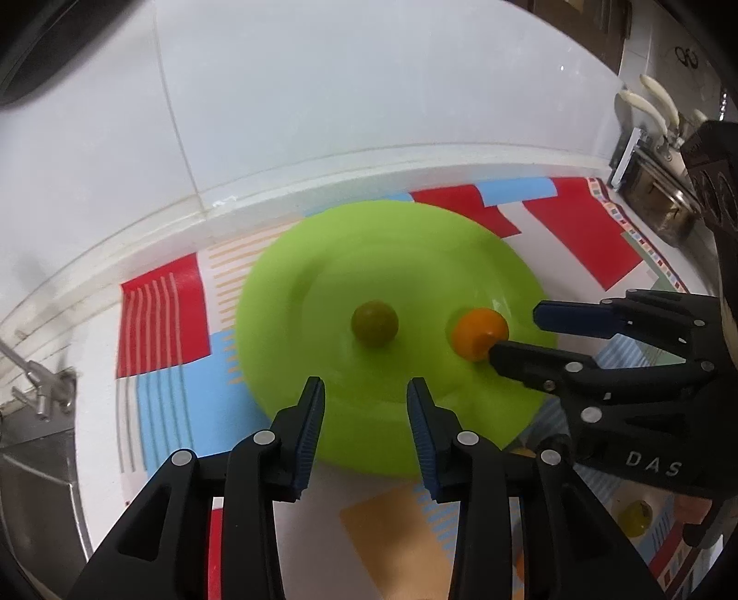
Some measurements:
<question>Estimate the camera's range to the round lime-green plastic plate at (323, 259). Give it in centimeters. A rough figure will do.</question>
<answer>Depth: 21 cm.</answer>
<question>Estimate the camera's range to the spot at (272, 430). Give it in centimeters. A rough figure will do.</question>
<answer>Depth: 8 cm.</answer>
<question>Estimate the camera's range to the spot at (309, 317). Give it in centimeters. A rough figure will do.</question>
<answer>Depth: 18 cm.</answer>
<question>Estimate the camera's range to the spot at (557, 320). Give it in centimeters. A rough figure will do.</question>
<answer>Depth: 14 cm.</answer>
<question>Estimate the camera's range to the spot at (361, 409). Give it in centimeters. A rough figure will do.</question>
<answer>Depth: 15 cm.</answer>
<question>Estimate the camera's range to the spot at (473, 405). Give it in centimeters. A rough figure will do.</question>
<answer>Depth: 15 cm.</answer>
